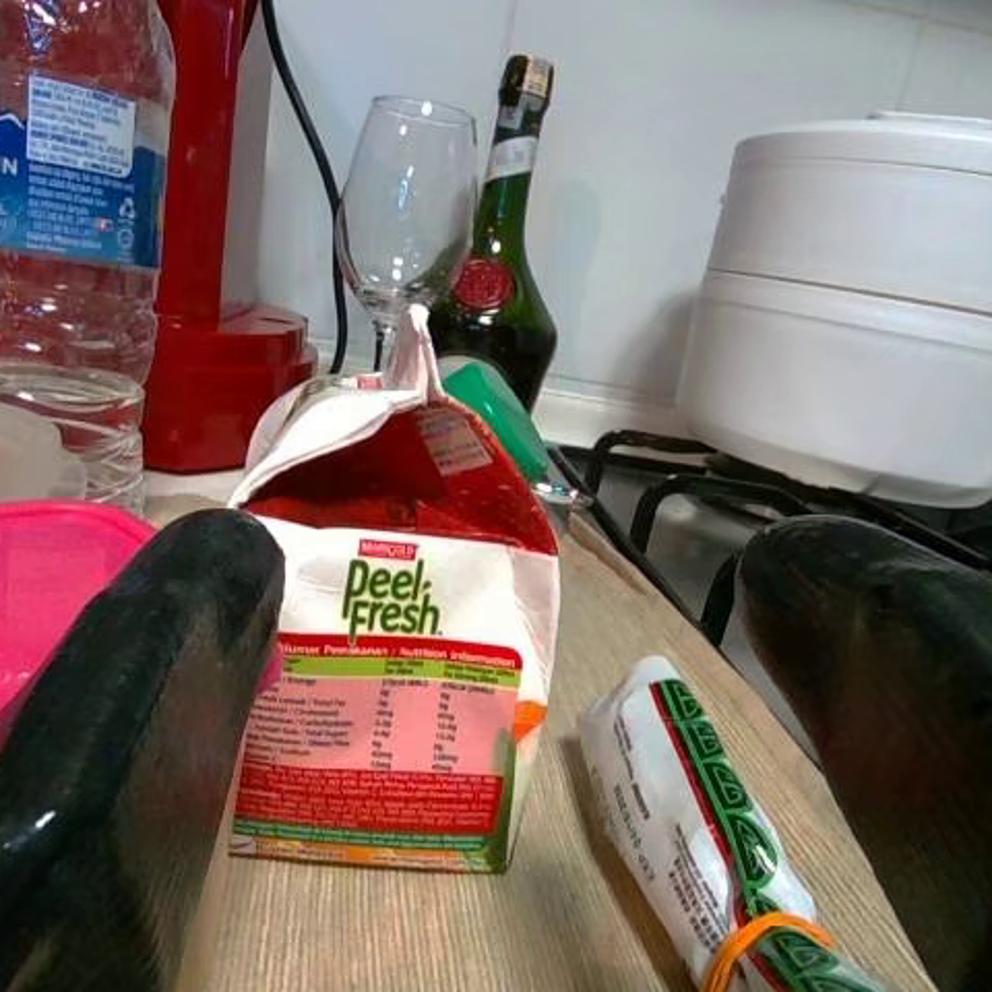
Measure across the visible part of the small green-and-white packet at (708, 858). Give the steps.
Real size ≈ 2.6 cm
Edge pixels: (646, 898), (769, 820)
Size in pixels = √((769 - 646)² + (898 - 820)²) = 146 px
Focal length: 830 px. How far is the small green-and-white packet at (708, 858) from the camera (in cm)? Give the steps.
Distance = focal length × real size / size in pixels = 830 × 2.6 / 146 = 14.8 cm
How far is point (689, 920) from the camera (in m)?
0.139
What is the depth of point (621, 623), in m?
0.282
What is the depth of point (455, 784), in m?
0.157
